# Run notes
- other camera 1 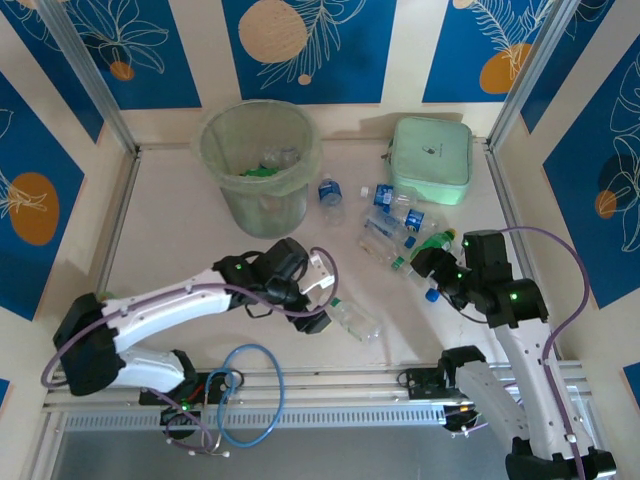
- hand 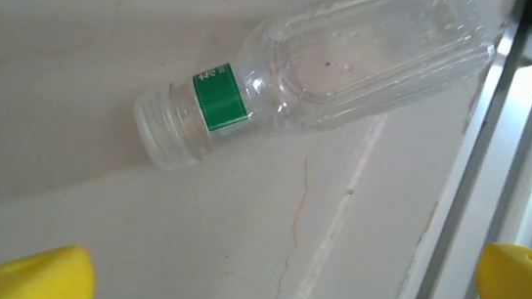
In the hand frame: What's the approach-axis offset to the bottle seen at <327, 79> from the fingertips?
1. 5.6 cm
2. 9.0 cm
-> 2
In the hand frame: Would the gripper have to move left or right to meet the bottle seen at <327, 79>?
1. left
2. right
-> 2
